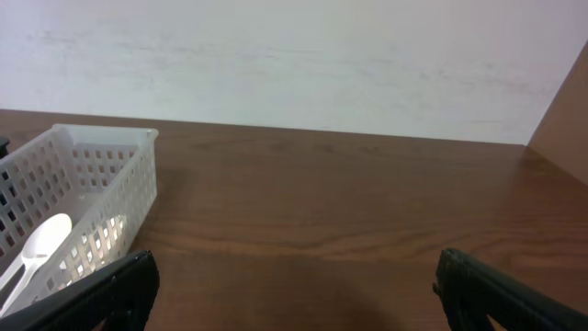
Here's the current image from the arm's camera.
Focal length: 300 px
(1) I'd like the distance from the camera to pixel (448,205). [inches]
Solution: 17.1 inches
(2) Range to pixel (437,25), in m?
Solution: 0.529 metres
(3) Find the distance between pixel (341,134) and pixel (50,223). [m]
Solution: 0.490 metres
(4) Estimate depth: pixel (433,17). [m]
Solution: 0.523 metres
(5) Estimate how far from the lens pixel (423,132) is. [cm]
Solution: 63.7 centimetres
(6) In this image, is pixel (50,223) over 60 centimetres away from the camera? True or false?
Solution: false
